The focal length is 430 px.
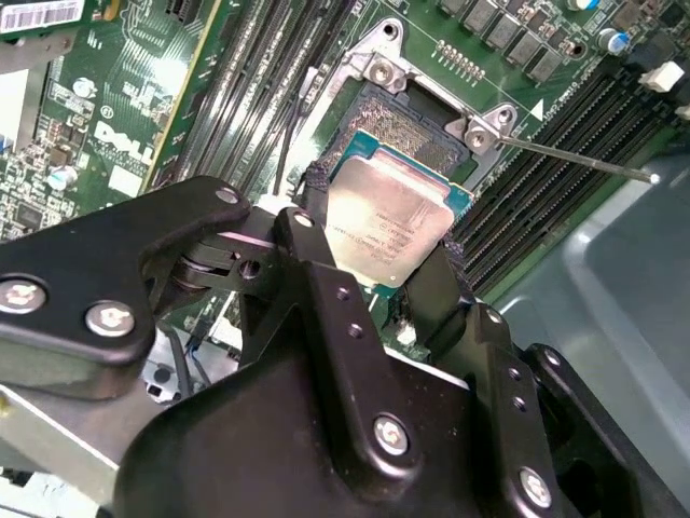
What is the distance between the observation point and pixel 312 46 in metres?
0.16

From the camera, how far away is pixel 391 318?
21.4 cm

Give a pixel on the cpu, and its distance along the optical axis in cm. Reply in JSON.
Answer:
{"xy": [394, 216], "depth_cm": 14.5}

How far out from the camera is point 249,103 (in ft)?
0.56

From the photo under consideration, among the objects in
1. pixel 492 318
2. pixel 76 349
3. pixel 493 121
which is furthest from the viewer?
pixel 493 121

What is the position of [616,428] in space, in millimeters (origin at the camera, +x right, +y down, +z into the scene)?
(62, 39, 96)

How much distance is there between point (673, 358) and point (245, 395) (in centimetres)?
14.0

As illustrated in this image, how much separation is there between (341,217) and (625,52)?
0.391 ft

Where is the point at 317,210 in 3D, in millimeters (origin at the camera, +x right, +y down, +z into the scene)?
(-7, -13, 123)

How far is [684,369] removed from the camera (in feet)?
0.43

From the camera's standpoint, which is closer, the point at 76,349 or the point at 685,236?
the point at 76,349

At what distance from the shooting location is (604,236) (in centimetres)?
18.5

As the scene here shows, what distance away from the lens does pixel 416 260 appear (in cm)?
15.3

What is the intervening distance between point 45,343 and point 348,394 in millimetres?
41

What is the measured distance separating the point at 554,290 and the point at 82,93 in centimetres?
21.8

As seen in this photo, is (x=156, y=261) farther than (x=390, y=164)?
No

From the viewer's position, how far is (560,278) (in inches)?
7.61

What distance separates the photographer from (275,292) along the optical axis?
4.35 inches
